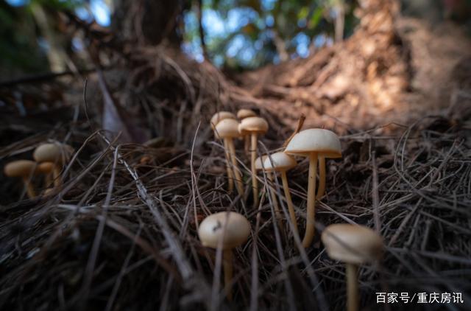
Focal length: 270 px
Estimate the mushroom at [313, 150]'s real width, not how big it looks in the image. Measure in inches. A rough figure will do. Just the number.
1
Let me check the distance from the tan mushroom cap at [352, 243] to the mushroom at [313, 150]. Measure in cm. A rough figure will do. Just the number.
4
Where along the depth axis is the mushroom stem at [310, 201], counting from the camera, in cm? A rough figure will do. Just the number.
13
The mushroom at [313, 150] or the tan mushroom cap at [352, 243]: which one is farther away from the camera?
mushroom
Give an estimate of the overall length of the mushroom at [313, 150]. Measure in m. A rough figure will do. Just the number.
0.05
